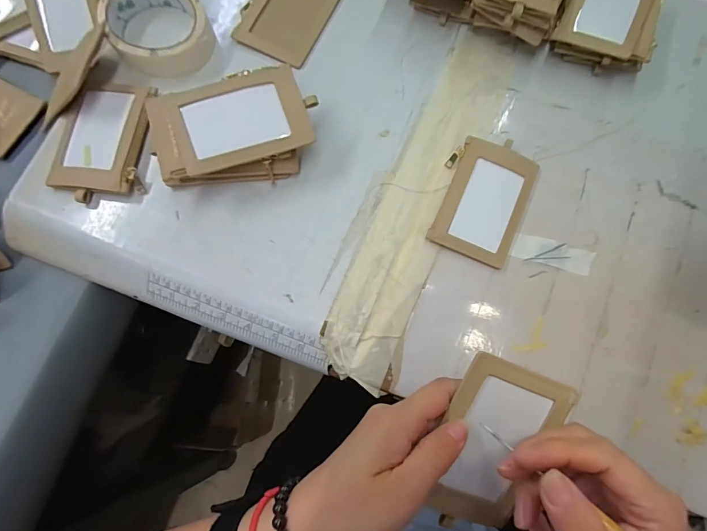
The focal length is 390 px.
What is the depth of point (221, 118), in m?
0.325
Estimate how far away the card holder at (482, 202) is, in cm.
35.8
